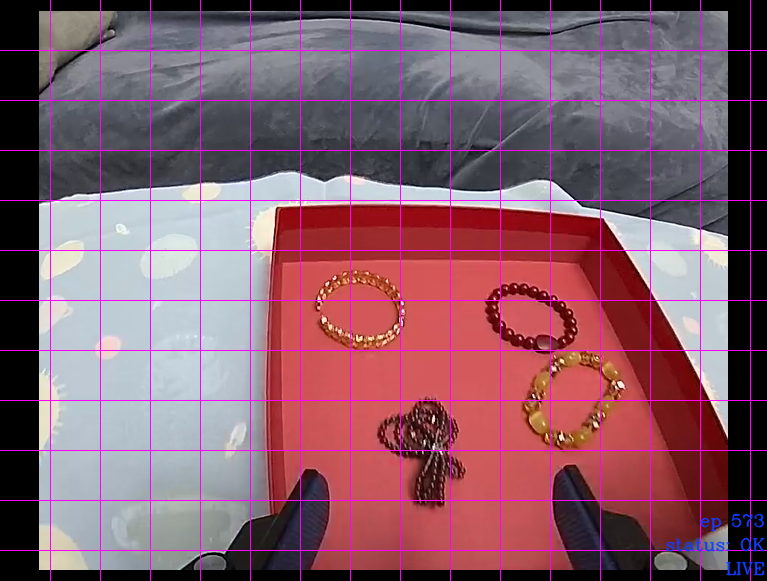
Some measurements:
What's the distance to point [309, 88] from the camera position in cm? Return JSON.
{"answer_cm": 71.9}
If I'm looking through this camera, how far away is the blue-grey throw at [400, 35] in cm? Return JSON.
{"answer_cm": 86.1}
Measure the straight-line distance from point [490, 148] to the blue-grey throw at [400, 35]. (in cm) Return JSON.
{"answer_cm": 33.1}
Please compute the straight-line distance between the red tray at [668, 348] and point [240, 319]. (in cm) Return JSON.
{"answer_cm": 27.6}
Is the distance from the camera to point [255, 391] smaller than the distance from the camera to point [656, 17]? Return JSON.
{"answer": true}
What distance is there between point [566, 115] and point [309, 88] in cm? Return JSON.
{"answer_cm": 47.4}
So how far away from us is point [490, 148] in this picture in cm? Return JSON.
{"answer_cm": 79.1}
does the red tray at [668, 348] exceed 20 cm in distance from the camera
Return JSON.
{"answer": true}
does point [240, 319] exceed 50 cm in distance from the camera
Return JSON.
{"answer": false}
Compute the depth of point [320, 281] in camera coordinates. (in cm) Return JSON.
{"answer_cm": 31.0}
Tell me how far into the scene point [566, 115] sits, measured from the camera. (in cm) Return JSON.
{"answer_cm": 78.6}
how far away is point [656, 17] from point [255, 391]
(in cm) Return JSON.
{"answer_cm": 135.6}
